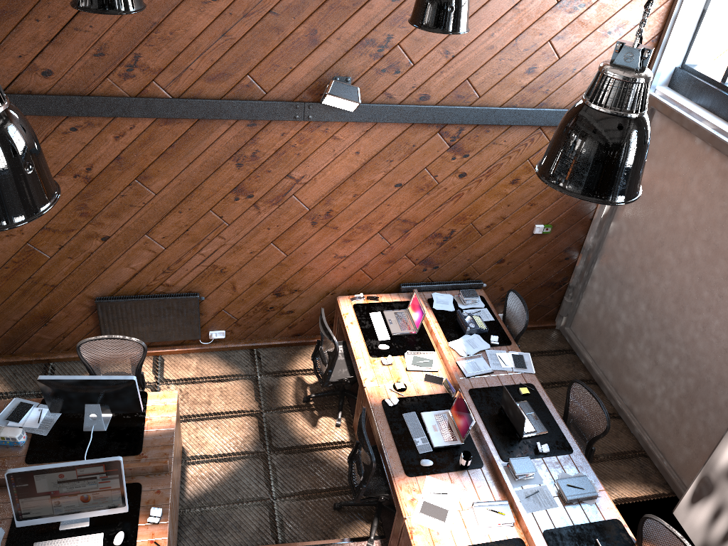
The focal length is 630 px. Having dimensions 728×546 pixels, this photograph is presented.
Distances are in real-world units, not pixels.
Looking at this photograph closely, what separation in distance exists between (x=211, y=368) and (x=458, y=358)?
265 cm

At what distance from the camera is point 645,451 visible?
21.5 feet

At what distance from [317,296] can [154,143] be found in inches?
94.5

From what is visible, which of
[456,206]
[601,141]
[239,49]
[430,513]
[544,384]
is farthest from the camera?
[544,384]

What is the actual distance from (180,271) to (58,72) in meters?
2.16

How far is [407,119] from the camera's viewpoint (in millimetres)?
5919

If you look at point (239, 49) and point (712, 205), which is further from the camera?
point (712, 205)

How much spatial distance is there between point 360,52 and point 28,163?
3.96 m

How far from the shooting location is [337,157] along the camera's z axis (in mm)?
6046

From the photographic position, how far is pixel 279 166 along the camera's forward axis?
19.6 ft

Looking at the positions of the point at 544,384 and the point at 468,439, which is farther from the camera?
the point at 544,384

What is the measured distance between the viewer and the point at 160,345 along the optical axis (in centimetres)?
689

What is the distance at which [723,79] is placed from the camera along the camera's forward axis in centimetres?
584

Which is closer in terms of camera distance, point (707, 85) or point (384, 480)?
point (384, 480)

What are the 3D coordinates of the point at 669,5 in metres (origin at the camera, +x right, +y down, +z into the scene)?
(2.85, -2.50, 5.88)

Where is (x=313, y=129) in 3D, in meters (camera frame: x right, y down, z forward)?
(-0.47, -1.33, 5.82)

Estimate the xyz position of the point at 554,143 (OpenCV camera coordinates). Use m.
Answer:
(0.78, -0.53, 2.57)

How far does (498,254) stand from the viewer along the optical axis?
7219 mm

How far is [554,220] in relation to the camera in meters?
7.11

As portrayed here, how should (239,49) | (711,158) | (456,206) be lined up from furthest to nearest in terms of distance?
(456,206)
(711,158)
(239,49)

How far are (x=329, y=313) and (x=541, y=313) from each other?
274cm

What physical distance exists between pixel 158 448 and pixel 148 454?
0.09 m

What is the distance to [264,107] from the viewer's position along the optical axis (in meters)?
5.55
